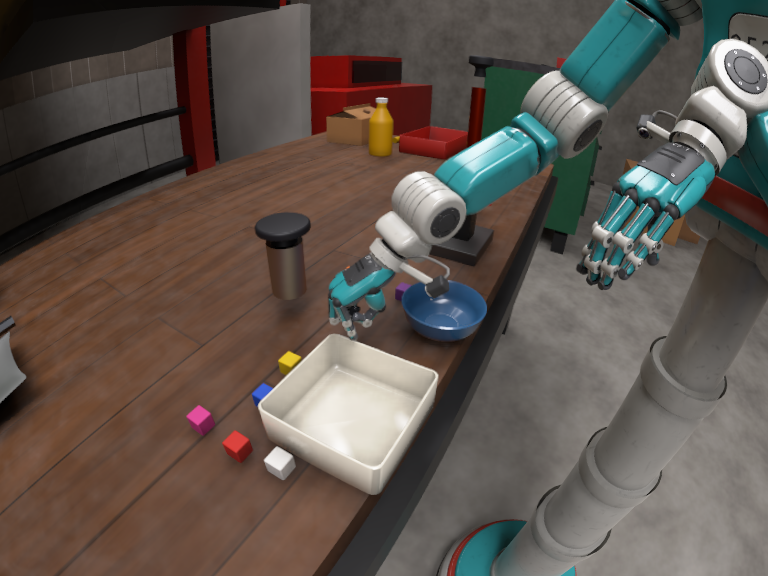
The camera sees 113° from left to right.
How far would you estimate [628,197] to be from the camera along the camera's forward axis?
0.201m

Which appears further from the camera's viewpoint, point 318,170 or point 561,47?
point 561,47

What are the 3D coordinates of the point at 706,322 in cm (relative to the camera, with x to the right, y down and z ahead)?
(32.9, 3.5, 30.3)

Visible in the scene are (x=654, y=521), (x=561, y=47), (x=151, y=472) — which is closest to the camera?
(x=151, y=472)

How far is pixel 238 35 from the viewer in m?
2.701

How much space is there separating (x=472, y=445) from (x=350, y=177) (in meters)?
1.029

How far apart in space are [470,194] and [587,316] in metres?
1.988

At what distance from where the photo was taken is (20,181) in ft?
8.229

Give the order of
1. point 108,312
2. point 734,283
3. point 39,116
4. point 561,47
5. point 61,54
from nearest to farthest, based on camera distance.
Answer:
1. point 734,283
2. point 108,312
3. point 61,54
4. point 39,116
5. point 561,47

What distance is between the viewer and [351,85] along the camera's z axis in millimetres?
3418

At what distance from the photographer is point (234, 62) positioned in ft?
9.378

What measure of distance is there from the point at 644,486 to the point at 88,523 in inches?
27.23

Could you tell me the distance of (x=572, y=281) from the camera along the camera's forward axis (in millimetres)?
2345

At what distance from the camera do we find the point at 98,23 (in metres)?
1.145

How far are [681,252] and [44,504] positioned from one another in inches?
161.28

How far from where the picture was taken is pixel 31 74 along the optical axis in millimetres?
2232

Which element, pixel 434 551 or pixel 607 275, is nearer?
pixel 607 275

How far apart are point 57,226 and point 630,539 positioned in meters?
4.917

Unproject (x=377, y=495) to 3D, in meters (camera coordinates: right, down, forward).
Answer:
(-0.007, 0.217, 0.370)

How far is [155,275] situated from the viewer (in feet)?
2.169

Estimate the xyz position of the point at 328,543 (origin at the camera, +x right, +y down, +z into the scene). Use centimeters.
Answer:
(-4.9, 22.7, 29.4)

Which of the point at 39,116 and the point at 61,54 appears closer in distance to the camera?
the point at 61,54

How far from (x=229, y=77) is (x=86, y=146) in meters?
1.782
